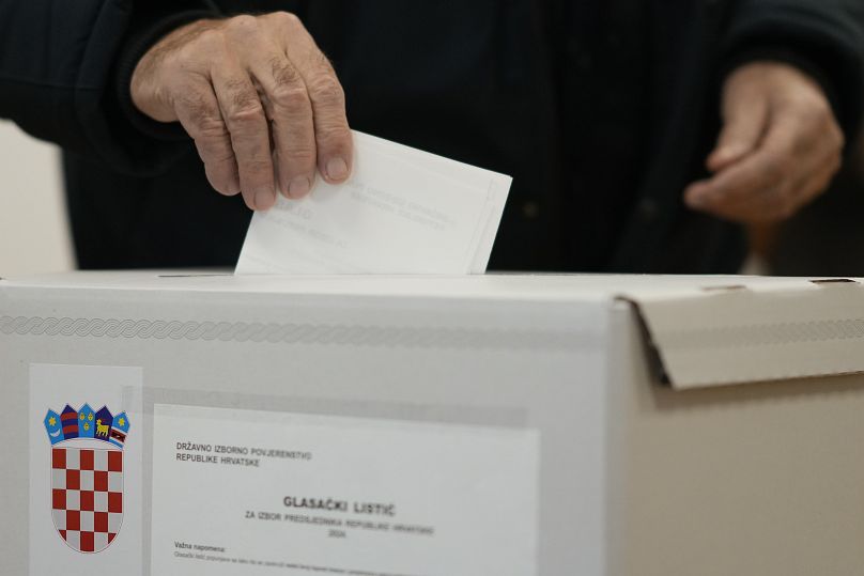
How far away from the viewer does the white ballot paper at pixel (384, 219) sit? (Unit: millimetres) A rough figure will do. Tell me briefly.
758 millimeters, roughly.
